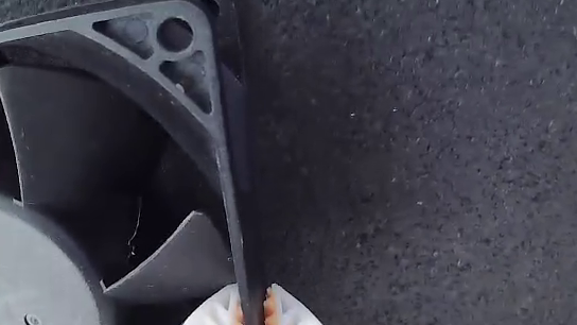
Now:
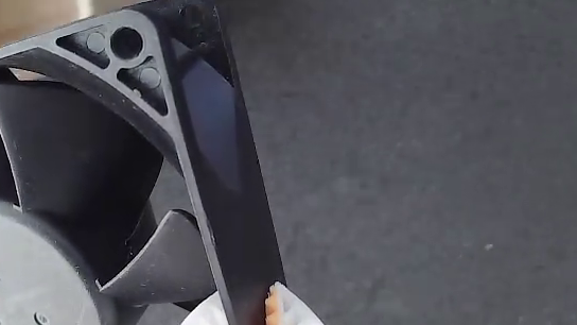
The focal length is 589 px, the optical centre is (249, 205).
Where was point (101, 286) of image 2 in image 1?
moved
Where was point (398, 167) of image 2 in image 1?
out of view
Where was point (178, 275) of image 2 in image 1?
moved
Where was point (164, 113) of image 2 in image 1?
moved
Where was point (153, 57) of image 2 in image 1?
moved
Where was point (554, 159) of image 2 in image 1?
out of view
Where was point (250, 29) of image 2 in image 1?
out of view
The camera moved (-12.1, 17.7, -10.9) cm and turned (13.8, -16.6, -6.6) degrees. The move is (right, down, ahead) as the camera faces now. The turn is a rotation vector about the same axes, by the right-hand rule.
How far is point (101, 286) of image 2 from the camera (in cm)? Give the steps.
Same point in image 1: it moved, so can't triangulate
Depth by eye ~ 13.6 cm
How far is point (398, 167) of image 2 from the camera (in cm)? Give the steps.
Same point in image 1: out of view, so can't triangulate
Depth by eye ~ 27.1 cm
